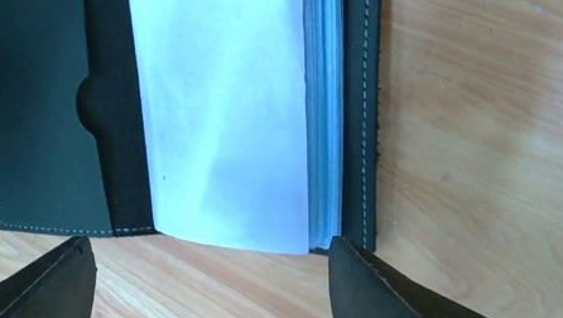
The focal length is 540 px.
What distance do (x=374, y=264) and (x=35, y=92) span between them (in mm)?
145

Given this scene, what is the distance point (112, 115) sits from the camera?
192mm

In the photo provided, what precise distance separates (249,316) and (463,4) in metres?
0.131

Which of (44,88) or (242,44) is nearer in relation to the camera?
(242,44)

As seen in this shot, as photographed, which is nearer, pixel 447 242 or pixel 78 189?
pixel 447 242

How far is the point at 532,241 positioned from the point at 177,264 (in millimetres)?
125

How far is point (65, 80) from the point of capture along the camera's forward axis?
0.192m

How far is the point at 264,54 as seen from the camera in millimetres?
161

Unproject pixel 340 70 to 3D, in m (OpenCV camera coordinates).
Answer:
(0.017, -0.026, 0.165)

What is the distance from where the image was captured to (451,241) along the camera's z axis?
0.583 feet

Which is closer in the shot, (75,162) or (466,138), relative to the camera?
(466,138)

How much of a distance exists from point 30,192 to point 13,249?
5.1cm

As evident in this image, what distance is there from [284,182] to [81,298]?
2.79 inches

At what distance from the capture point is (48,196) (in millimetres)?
208

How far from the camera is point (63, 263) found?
0.114 metres

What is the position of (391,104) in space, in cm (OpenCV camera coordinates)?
(3.3, -1.7, 17.2)

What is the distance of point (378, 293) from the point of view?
0.338 ft

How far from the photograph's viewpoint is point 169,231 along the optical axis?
0.188 metres

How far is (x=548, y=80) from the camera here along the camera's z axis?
0.158 metres

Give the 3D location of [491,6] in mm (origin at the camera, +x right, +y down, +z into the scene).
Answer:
(56, -41, 157)

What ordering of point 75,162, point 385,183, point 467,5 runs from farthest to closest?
point 75,162 → point 385,183 → point 467,5

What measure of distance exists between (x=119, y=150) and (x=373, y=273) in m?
0.118

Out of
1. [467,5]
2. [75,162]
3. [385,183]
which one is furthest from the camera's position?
[75,162]
